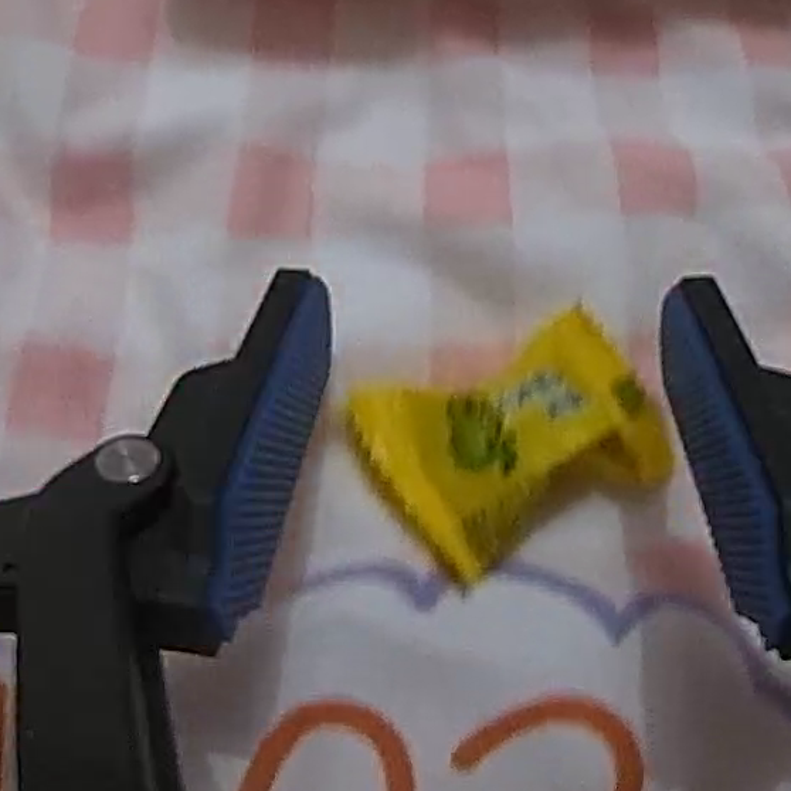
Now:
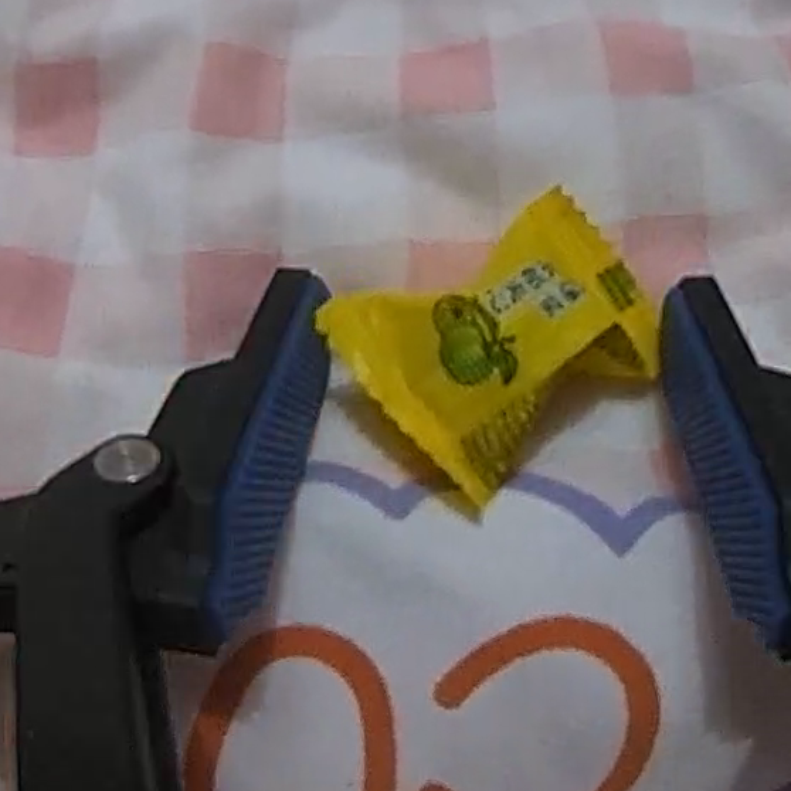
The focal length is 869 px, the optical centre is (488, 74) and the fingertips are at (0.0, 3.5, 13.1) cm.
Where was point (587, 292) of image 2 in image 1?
[592, 400]
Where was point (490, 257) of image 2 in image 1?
[506, 364]
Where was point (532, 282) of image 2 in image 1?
[540, 387]
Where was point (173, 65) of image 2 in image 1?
[209, 166]
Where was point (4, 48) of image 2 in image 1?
[41, 141]
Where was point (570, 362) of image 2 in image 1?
[568, 460]
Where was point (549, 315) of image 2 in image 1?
[552, 417]
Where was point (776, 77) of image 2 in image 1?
[773, 197]
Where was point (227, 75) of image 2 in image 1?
[260, 178]
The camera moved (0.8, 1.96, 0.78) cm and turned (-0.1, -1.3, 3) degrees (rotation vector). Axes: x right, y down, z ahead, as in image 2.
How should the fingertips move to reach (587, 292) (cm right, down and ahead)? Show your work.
In image 1: (592, 400)
Lens distortion: too large to triangulate
Depth ≈ 11.4 cm
Right of the camera = (x − centre x) × depth ÷ focal length = (587 − 488) × 11.4 ÷ 869 = 1.3 cm
Down from the camera = (y − centre y) × depth ÷ focal length = (292 − 74) × 11.4 ÷ 869 = 2.9 cm
Offset = (right, down, depth) − fingertips = (1.3, 2.9, 11.4) − (0.0, 3.5, 13.1) = (1.3, -0.6, -1.7) cm
Is that point where the fingertips would close? yes
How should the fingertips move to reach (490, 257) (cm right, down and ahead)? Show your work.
In image 1: (506, 364)
Lens distortion: too large to triangulate
Depth ≈ 11.8 cm
Right of the camera = (x − centre x) × depth ÷ focal length = (490 − 488) × 11.8 ÷ 869 = 0.0 cm
Down from the camera = (y − centre y) × depth ÷ focal length = (257 − 74) × 11.8 ÷ 869 = 2.5 cm
Offset = (right, down, depth) − fingertips = (0.0, 2.5, 11.8) − (0.0, 3.5, 13.1) = (0.0, -1.0, -1.3) cm
Is that point where the fingertips would close? maybe
